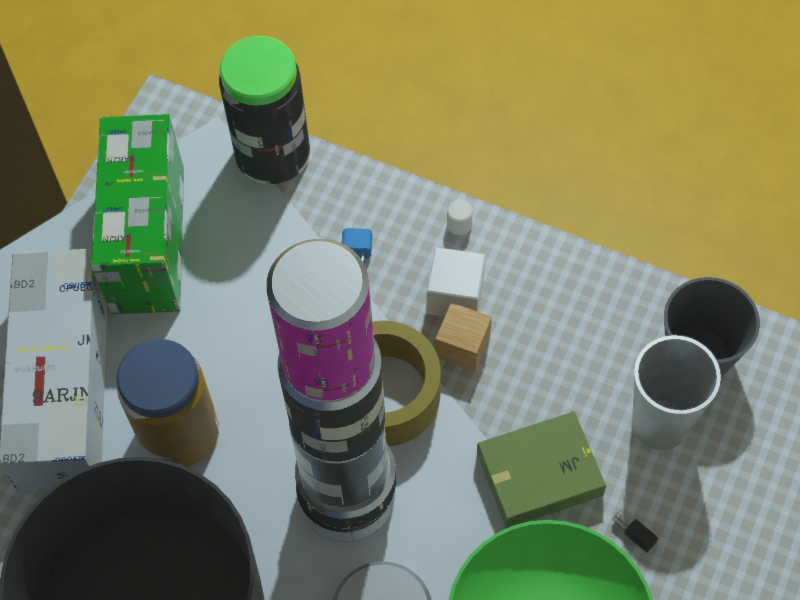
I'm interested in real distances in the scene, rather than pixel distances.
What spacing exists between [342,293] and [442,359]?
0.441 m

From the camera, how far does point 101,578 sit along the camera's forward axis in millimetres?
1308

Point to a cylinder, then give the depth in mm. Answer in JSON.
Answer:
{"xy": [459, 217], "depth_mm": 1435}

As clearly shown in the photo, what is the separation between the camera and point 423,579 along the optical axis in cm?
130.6

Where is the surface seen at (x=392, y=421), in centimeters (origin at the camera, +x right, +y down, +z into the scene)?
(-0.7, 10.5, 132.1)

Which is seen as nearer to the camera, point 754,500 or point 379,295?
point 754,500

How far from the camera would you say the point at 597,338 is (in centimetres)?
140.6

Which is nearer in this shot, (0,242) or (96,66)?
(0,242)

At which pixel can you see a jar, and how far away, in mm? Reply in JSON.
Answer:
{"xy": [264, 109], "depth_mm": 1370}

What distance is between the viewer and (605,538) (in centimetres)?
127.8

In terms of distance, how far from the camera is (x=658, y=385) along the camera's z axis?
135.1cm

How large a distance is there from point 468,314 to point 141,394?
309 mm

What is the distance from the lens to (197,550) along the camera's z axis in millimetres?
1318

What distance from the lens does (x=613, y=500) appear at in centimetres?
133.5

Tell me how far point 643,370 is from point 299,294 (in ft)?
1.440

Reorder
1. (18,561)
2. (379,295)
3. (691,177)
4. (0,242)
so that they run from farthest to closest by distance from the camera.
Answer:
(691,177)
(0,242)
(379,295)
(18,561)

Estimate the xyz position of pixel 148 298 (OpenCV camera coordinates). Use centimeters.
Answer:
(-23.1, -0.1, 140.0)

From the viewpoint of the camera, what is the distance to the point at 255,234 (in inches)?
57.60

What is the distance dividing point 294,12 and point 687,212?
706 millimetres
